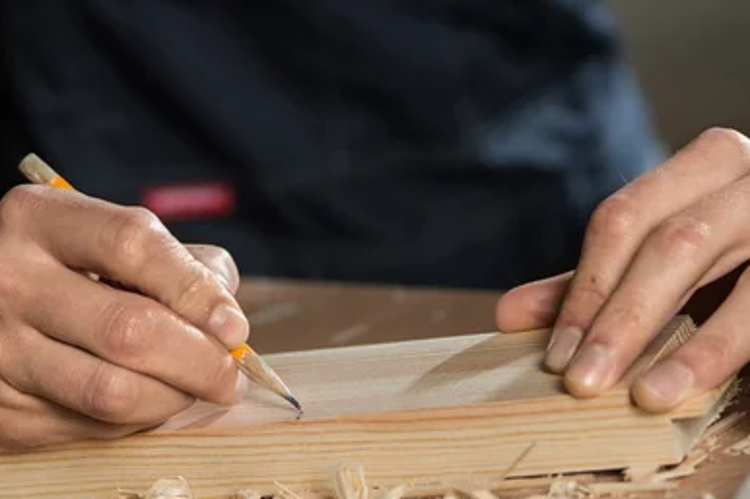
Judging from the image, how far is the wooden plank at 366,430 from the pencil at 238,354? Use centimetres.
5.1 centimetres
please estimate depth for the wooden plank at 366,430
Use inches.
26.6 inches
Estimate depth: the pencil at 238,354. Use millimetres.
688 millimetres
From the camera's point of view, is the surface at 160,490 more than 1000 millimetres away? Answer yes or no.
no
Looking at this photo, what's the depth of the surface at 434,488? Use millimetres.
670 millimetres
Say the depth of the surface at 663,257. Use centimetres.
67.8 centimetres
